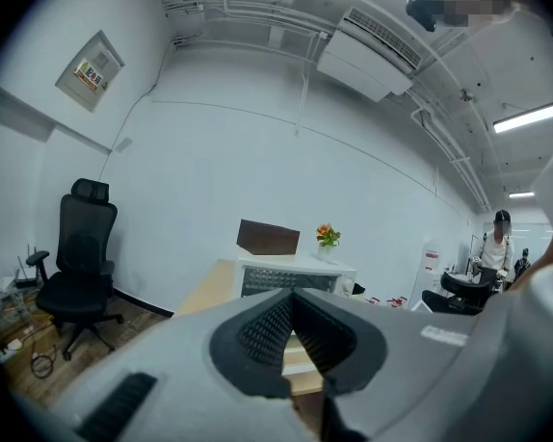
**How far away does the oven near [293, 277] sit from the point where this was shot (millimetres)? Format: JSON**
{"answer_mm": 684}

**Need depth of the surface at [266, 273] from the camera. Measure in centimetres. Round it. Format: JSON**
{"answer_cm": 66}

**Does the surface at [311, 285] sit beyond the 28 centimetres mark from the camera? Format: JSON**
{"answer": true}

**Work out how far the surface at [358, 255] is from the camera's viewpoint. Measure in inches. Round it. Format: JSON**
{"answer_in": 55}

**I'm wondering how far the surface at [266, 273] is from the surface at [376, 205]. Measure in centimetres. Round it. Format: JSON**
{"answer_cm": 146}

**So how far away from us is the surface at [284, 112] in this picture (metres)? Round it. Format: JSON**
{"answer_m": 1.28}

